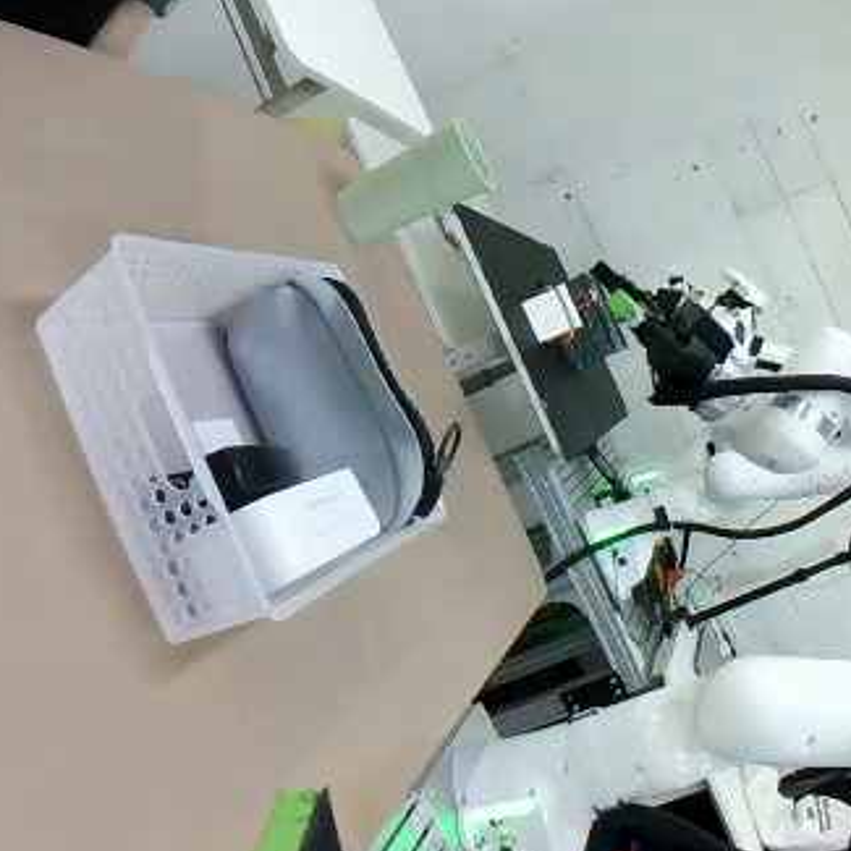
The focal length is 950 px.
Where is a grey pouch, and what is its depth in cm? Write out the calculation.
Position in the image: (325, 396)
Edge pixels: (254, 297), (426, 515)
Size in the image = √((426 − 254)² + (515 − 297)²) = 278 px
Real size ≈ 19.6 cm
Distance from the camera = focal length × real size / size in the image = 950 × 19.6 / 278 = 67.0 cm
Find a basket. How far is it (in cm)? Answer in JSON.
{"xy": [134, 339], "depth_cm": 44.0}
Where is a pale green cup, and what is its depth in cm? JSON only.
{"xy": [441, 168], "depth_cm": 95.5}
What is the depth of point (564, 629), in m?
2.368
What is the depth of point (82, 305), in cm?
44.9
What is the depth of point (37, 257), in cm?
48.2
